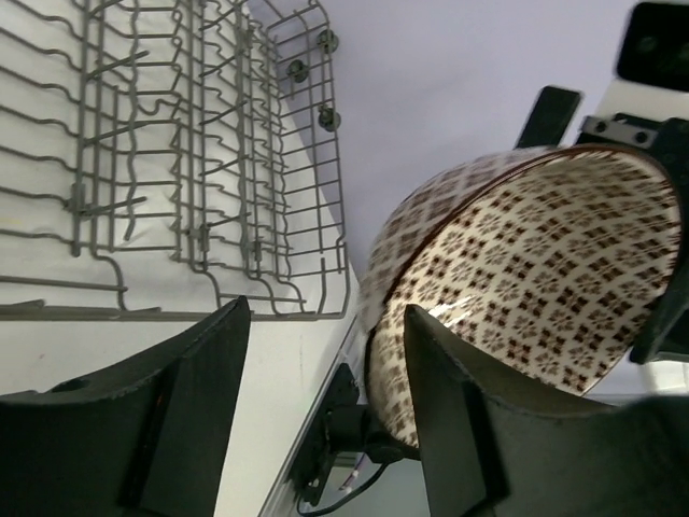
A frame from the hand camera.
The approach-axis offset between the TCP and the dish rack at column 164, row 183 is 0.231 meters.
